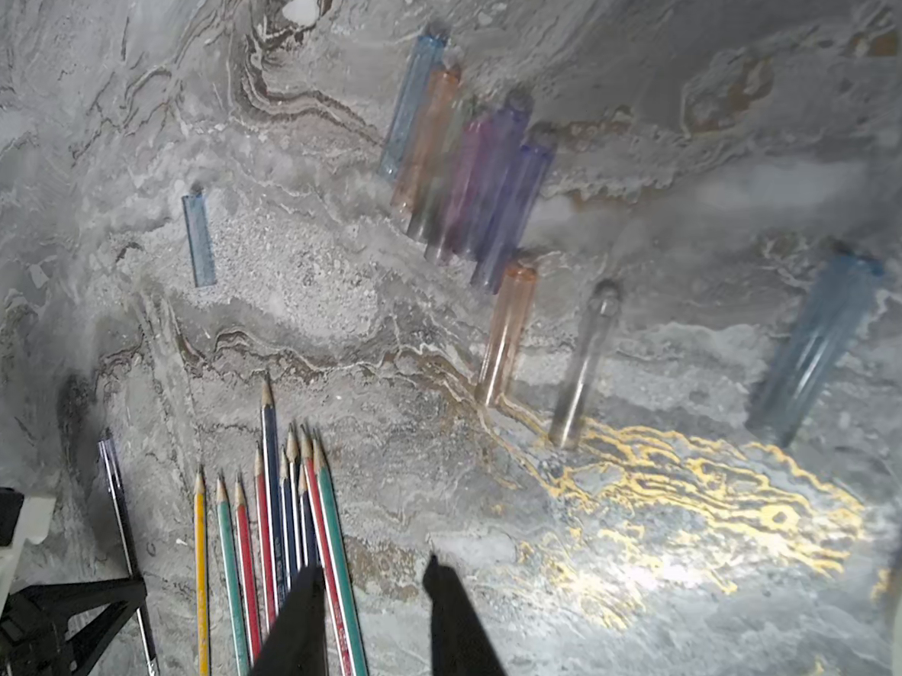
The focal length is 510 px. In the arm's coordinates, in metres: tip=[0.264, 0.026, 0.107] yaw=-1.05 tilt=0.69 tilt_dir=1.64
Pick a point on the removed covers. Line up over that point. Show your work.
Removed covers: at (476, 178)
Going straight down, the gripper lands at: (564, 421)
Offset right in the picture ≈ -0.034 m
Offset up in the picture ≈ 0.077 m
Picture right, in the arm's axes = (cos(yaw), sin(yaw)) = (cos(-1.05), sin(-1.05)) = (0.498, -0.867)
Picture up, in the arm's axes = (-sin(yaw), cos(yaw)) = (0.867, 0.498)
Move = offset right × picture right + offset up × picture up = -0.034 × (0.498, -0.867) + 0.077 × (0.867, 0.498) = (0.050, 0.068) m
Goal = tip + move = (0.264, 0.026) + (0.050, 0.068) = (0.314, 0.094) m
Distance to move = √(0.050² + 0.068²) = 0.084 m
Already lined up (within 0.02 m)? 0.084 ≥ 0.02, so no
